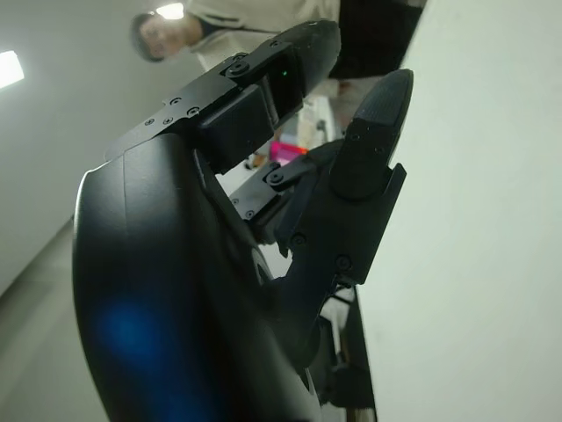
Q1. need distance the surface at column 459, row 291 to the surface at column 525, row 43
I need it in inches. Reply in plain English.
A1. Just about 11.3in.

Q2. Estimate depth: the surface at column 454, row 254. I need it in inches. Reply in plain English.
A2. I'd estimate 13.5in.

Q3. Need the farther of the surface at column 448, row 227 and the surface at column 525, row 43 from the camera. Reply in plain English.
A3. I'd go with the surface at column 448, row 227.

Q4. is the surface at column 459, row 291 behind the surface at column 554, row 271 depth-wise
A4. Yes.

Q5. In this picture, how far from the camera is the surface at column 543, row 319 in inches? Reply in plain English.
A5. The camera is 8.7in from the surface at column 543, row 319.

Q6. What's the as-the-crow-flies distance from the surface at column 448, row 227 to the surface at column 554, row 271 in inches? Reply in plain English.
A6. Around 5.8in.

